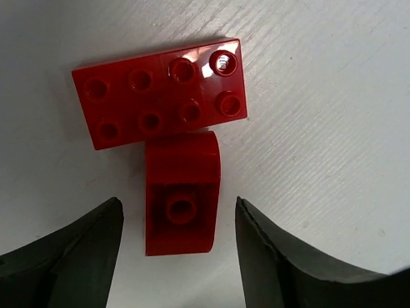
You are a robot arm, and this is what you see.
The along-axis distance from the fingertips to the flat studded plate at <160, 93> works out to 2 cm.
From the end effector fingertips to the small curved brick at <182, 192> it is 1 cm.
